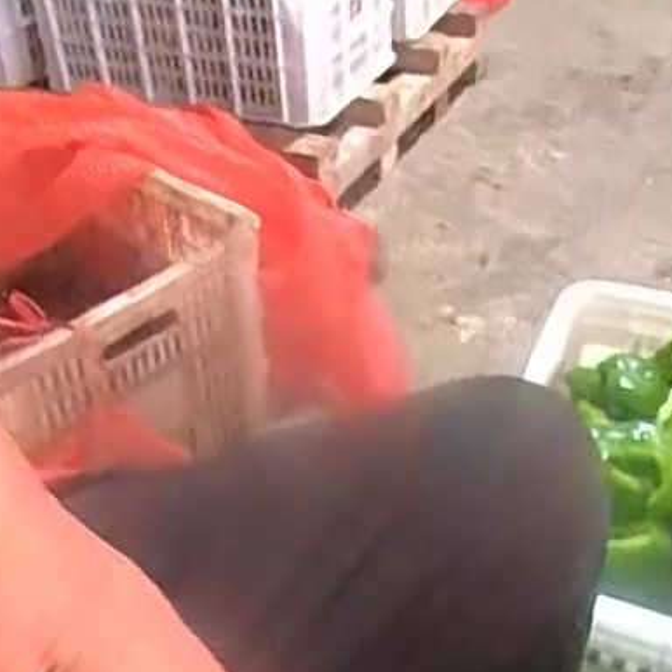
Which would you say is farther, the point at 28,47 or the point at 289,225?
the point at 28,47

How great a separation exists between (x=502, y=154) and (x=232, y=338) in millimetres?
846

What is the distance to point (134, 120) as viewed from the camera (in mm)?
1157

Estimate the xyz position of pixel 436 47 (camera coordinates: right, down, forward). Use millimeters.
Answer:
(171, -493, 1678)

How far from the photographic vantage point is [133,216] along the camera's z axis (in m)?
1.131

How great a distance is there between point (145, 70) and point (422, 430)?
106.3 centimetres

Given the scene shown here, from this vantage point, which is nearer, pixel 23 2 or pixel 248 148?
pixel 248 148

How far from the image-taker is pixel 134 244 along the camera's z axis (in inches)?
44.94

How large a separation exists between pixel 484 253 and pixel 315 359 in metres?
0.363

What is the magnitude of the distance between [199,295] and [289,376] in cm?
21.7

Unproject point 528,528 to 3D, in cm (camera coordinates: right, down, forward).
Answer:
(11.5, 11.5, 59.0)

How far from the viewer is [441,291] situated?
1.360 metres

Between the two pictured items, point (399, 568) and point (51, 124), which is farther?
point (51, 124)

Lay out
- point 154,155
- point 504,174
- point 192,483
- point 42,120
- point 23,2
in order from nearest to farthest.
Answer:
point 192,483, point 154,155, point 42,120, point 23,2, point 504,174

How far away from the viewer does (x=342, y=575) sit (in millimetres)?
712

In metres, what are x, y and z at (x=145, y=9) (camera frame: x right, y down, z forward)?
(-0.274, -0.470, 1.418)

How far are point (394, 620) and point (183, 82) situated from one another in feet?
3.252

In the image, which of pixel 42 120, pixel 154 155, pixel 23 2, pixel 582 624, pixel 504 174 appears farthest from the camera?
pixel 504 174

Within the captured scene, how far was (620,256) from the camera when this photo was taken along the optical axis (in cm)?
145.8

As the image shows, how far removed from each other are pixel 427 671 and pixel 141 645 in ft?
1.443

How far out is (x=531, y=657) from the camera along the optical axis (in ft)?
2.192

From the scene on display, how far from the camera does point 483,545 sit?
0.621 metres

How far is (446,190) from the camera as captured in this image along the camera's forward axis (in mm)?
1538
